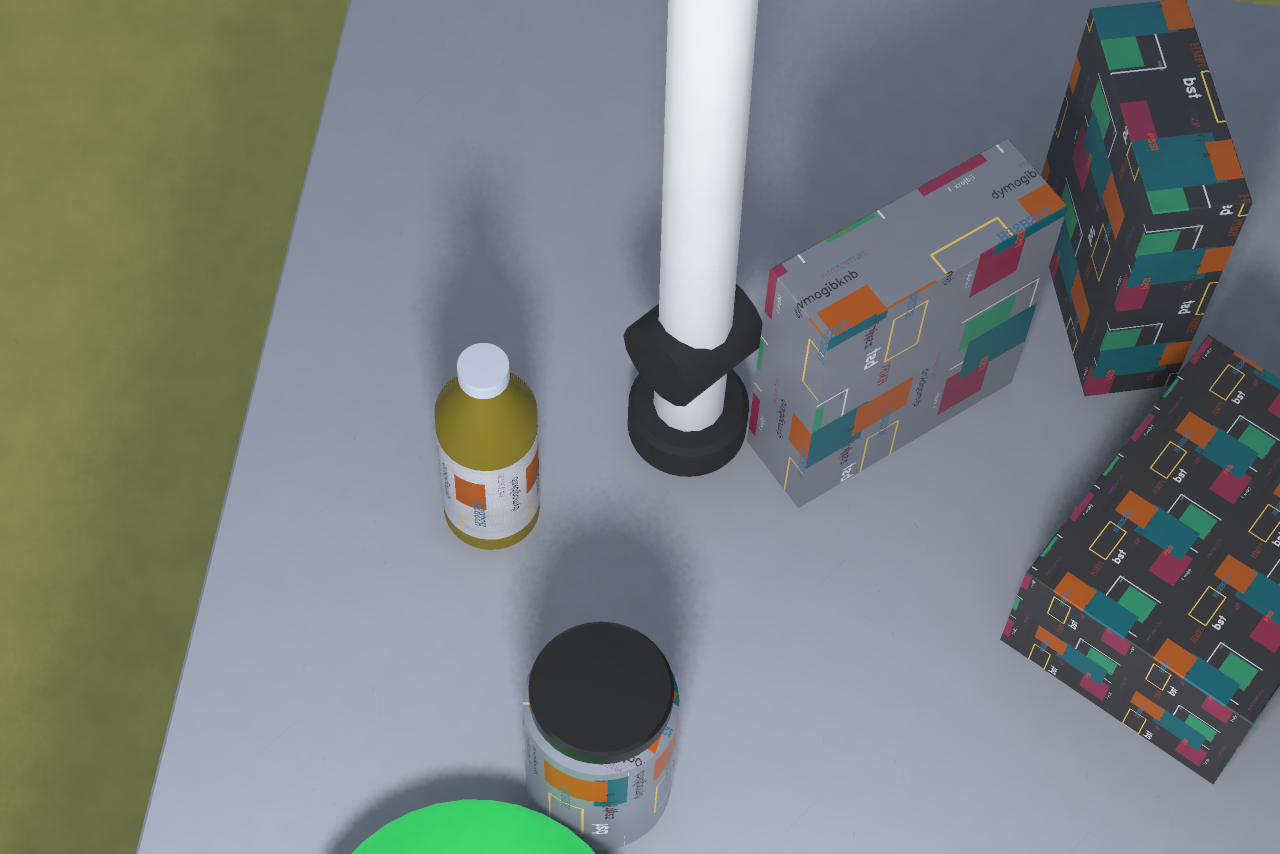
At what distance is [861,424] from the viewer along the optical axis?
1.510m

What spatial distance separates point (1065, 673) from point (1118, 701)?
0.123 feet

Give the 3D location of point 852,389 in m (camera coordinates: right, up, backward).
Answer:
(0.127, 0.022, -1.456)

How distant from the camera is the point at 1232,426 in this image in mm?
1486

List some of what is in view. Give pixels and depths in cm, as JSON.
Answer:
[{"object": "bottle", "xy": [488, 451], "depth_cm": 143.1}]

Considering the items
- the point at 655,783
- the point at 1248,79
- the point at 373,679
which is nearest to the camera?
the point at 655,783

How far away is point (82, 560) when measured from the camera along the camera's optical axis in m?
2.261

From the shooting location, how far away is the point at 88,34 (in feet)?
8.373

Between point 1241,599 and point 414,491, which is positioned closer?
point 1241,599

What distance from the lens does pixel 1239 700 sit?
1.399m

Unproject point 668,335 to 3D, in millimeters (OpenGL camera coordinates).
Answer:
(17, 55, -1455)

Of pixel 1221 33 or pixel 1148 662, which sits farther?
pixel 1221 33

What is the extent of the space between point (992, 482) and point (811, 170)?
265mm

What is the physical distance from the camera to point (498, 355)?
1.403 m

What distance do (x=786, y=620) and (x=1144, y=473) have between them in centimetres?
23.8

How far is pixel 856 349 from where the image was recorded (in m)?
1.411

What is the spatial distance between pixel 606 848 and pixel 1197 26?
75.3cm

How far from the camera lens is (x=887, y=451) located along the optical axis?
5.167 ft
